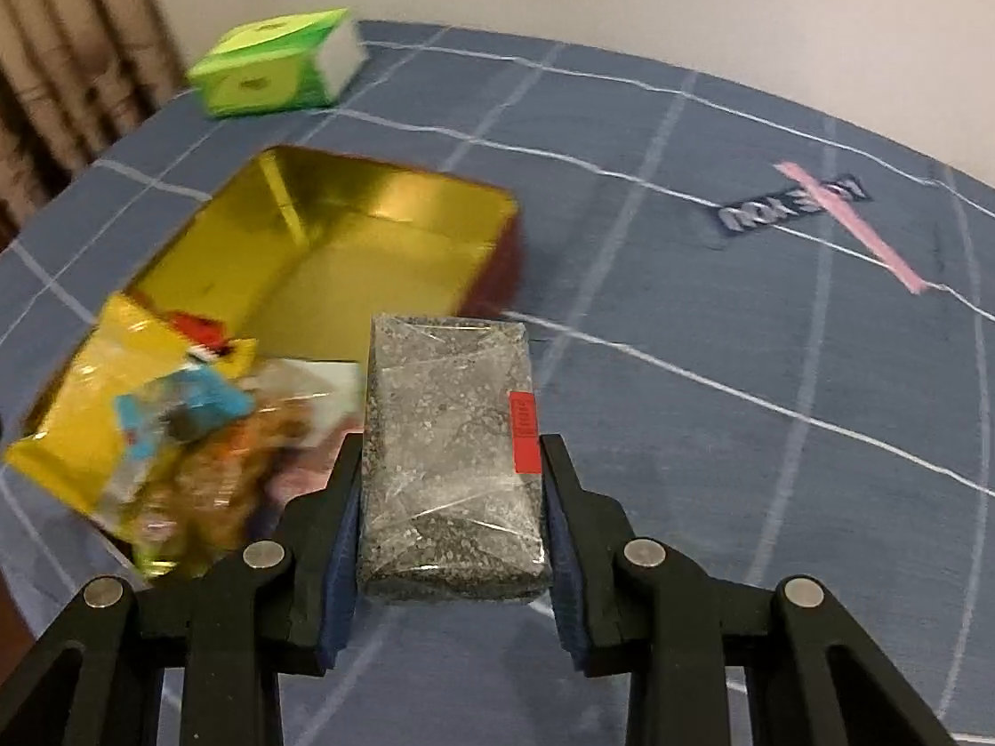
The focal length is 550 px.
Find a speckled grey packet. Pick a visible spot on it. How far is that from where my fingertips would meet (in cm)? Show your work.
Where the fingertips would meet: at (457, 461), depth ≈ 12.9 cm
Speckled grey packet: at (452, 453), depth ≈ 10.2 cm
Forward = object depth - fingertip depth = 10.2 - 12.9 = -2.7 cm
Right of the fingertips ≈ -0.1 cm
Down from the fingertips ≈ -0.9 cm
Straight-line distance = sqrt(forward^2 + right^2 + down^2) = sqrt((-2.7)^2 + (-0.1)^2 + (-0.9)^2) = 2.8 cm
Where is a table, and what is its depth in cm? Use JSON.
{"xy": [812, 329], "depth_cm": 24.3}
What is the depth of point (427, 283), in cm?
29.5
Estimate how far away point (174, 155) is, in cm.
43.8
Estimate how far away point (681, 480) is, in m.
0.211
